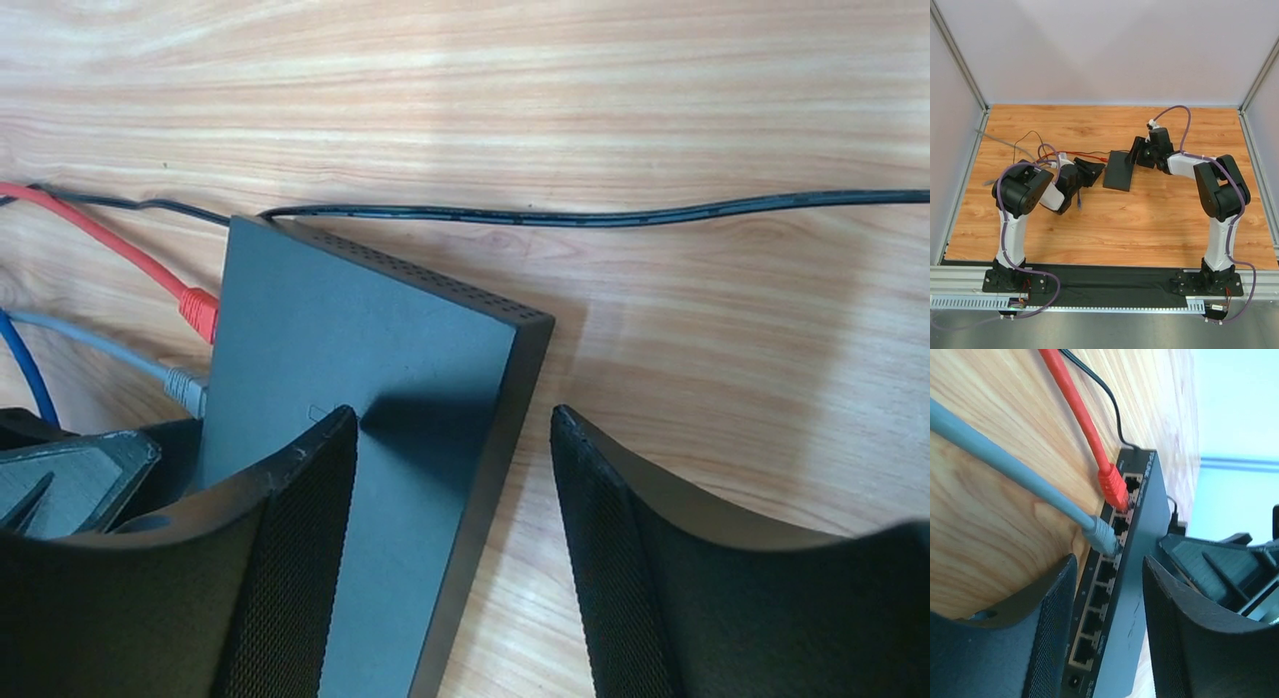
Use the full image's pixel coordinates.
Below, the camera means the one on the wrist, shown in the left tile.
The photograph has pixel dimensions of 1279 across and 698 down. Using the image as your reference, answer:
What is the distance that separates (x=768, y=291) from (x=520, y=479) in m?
0.080

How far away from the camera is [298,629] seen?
0.310 feet

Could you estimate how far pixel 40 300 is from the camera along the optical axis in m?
0.284

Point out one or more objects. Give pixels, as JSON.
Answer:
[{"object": "black cable", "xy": [609, 218]}]

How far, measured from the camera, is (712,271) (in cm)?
12.7

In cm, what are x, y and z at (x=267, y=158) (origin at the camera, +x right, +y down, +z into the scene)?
(-6.6, -6.5, 19.2)

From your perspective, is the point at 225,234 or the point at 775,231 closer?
the point at 775,231

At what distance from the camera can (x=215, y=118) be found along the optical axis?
0.202 meters

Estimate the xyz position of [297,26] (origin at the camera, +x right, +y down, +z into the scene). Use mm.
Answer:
(-52, -102, 178)

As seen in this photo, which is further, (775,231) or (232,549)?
(775,231)

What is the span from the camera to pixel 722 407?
130mm

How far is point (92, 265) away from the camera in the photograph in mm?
256

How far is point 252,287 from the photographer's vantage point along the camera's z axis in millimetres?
166

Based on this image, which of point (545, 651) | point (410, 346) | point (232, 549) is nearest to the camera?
point (232, 549)

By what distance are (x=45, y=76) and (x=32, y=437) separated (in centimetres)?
16.4

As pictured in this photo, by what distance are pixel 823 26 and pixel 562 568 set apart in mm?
140

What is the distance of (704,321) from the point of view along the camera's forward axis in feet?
0.425

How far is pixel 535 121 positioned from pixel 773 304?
0.072 m
